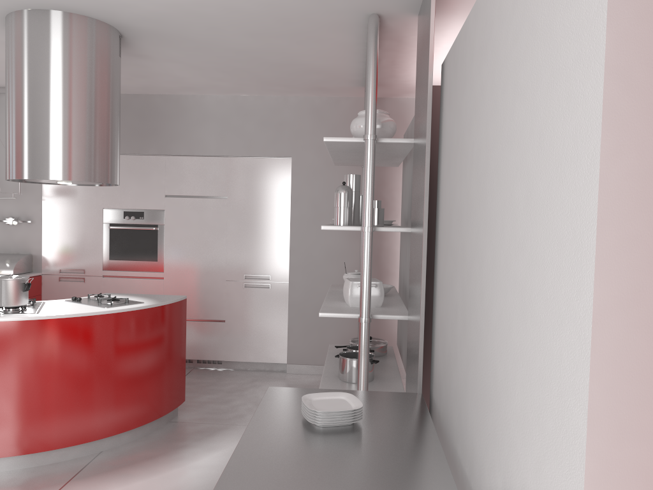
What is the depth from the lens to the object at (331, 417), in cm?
223.6
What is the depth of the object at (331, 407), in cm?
223.4
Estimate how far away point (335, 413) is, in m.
2.225
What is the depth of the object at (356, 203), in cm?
369.0
